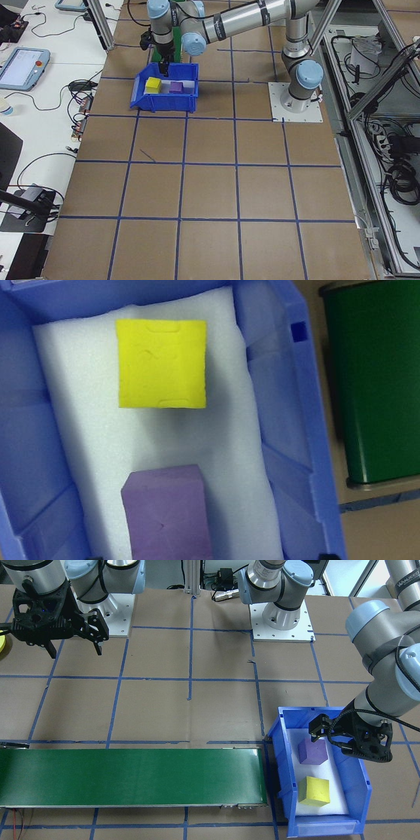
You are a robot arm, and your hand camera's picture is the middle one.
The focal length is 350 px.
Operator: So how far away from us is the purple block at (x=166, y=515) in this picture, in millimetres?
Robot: ~253 mm.
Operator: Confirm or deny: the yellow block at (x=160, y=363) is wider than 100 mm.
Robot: No.
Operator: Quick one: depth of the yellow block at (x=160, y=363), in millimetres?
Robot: ~239 mm.
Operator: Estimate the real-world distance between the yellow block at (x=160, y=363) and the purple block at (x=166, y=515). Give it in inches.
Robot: ~4.3 in.
